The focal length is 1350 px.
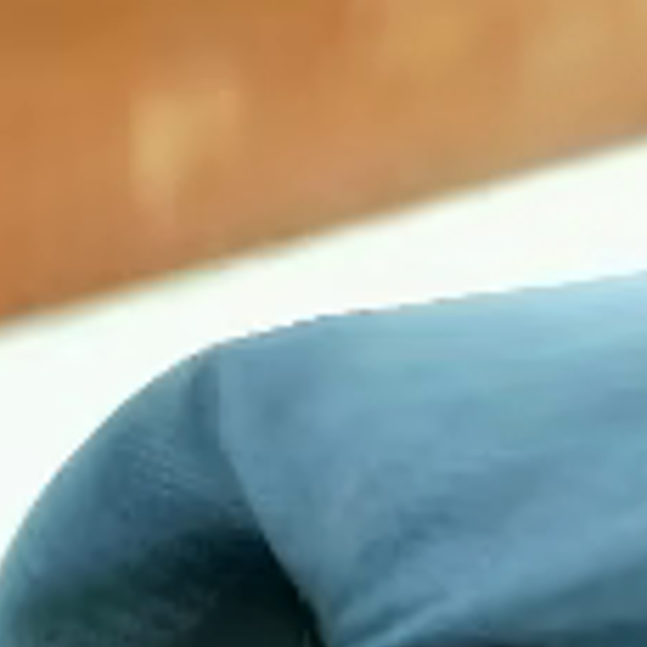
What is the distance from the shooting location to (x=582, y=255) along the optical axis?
34.69 inches

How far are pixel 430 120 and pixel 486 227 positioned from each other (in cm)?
8.4

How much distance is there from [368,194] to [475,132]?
0.298 ft

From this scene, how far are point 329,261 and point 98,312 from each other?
0.488 feet

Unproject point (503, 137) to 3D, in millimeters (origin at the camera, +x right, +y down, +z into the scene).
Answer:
(125, -129, 943)

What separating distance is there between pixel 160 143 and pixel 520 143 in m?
0.26

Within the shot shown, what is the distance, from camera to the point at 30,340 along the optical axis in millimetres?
808

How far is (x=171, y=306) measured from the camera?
0.83 m

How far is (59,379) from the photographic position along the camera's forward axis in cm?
79.1

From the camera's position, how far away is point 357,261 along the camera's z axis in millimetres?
865

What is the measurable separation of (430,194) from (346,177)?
58 millimetres

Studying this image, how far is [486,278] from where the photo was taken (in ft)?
2.84

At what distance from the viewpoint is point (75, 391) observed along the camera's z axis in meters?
0.79

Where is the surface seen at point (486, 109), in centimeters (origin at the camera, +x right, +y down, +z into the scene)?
(11.1, -14.6, 92.6)

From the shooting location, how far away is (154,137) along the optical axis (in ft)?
2.77

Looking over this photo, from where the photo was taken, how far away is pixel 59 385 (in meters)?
0.79

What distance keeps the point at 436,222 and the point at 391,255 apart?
0.04 meters

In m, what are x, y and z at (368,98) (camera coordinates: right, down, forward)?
(0.029, -0.147, 0.887)
